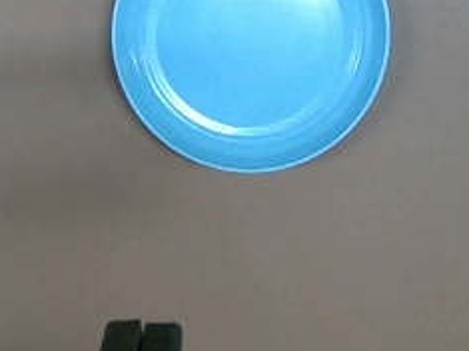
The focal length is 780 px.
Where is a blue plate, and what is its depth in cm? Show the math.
Position in the image: (250, 36)
Edge pixels: (112, 34), (390, 34)
Span in pixels = 390 − 112 = 278 px
Real span ≈ 19.7 cm
Distance = focal length × real span ÷ span in pixels = 780 × 19.7 ÷ 278 = 55.3 cm
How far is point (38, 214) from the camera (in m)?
0.602
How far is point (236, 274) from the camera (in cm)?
60.0
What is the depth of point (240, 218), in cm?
59.3
